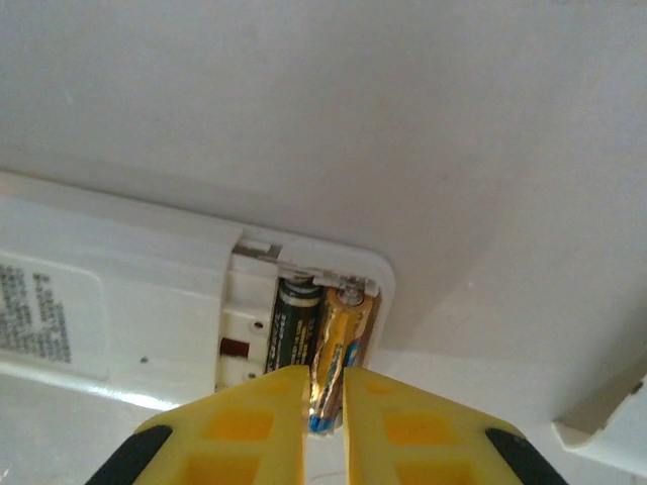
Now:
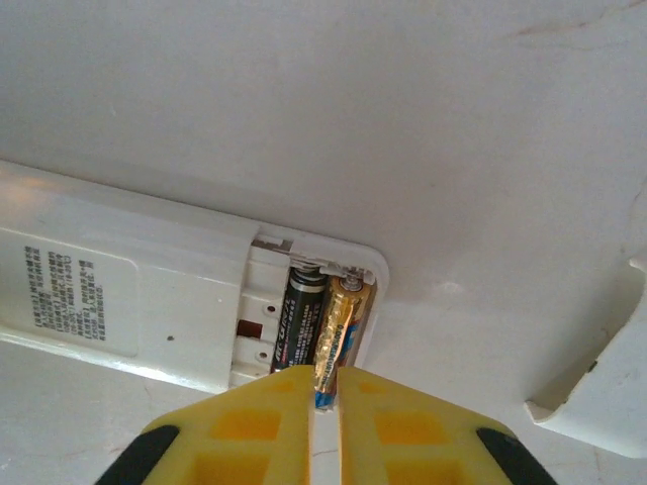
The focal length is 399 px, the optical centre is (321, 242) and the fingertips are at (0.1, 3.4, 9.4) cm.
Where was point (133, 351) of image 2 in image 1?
[104, 374]
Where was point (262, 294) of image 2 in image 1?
[247, 309]
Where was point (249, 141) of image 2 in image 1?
[229, 131]
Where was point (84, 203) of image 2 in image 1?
[39, 207]
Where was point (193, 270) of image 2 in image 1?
[166, 282]
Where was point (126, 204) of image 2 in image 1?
[88, 207]
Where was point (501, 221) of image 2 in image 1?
[524, 220]
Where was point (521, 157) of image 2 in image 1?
[549, 141]
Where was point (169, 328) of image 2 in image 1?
[142, 349]
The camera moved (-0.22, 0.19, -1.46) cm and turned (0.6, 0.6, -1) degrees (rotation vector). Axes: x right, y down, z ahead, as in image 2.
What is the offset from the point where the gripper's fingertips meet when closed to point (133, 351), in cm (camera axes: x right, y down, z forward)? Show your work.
Same point in image 1: (104, 374)
Lens distortion: small
Corrected for the turn = (104, 374) rotated by (-0.6, -0.6, 1) degrees = (95, 376)
Disparity in x = 95 - 133 = -38 px
Pixels from centre = 95 - 321 = -226 px
Depth = (focal length * move right - pixels from centre * move ahead) / disparity = (399 * (-0.22) - (-226) * (-1.46)) / (-38) = (-87.78 - 329.96) / (-38) = -417.74 / (-38) = 11.0 cm
Right of the camera = (x - centre x) * depth / focal length = (133 - 321) * 11.0 / 399 = -5.2 cm
Down from the camera = (y - centre y) * depth / focal length = (351 - 242) * 11.0 / 399 = 3.0 cm
Offset = (right, down, depth) - fingertips = (-5.2, 3.0, 11.0) - (0.1, 3.4, 9.4) = (-5.3, -0.4, 1.6) cm
Would the fingertips close on that exact spot? no
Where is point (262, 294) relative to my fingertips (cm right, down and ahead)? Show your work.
Same point in image 1: (247, 309)
Lens distortion: small
Corrected for the turn = (247, 309) rotated by (-0.6, -0.6, 1) degrees = (241, 312)
Disparity in x = 241 - 262 = -21 px
Pixels from centre = 241 - 321 = -80 px
Depth = (focal length * move right - pixels from centre * move ahead) / disparity = (399 * (-0.22) - (-80) * (-1.46)) / (-21) = (-87.78 - 116.8) / (-21) = -204.58 / (-21) = 9.7 cm
Right of the camera = (x - centre x) * depth / focal length = (262 - 321) * 9.7 / 399 = -1.4 cm
Down from the camera = (y - centre y) * depth / focal length = (294 - 242) * 9.7 / 399 = 1.3 cm
Offset = (right, down, depth) - fingertips = (-1.4, 1.3, 9.7) - (0.1, 3.4, 9.4) = (-1.5, -2.1, 0.3) cm
Would the fingertips close on that exact spot? maybe
